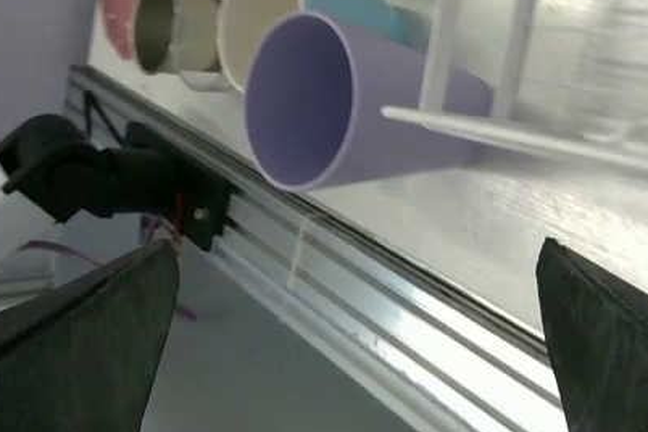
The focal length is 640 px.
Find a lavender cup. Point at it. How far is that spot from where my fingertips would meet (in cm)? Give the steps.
Where the fingertips would meet: pixel (354, 256), depth ≈ 14.9 cm
Lavender cup: pixel (323, 83), depth ≈ 35.1 cm
Forward = object depth − fingertip depth = 35.1 − 14.9 = 20.2 cm
Right of the fingertips ≈ -2.5 cm
Down from the fingertips ≈ -7.1 cm
Total distance = √(forward² + right² + down²) = √(20.2² + (-2.5)² + (-7.1)²) = 21.6 cm
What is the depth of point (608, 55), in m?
0.328
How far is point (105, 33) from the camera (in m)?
0.703
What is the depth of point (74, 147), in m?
0.515
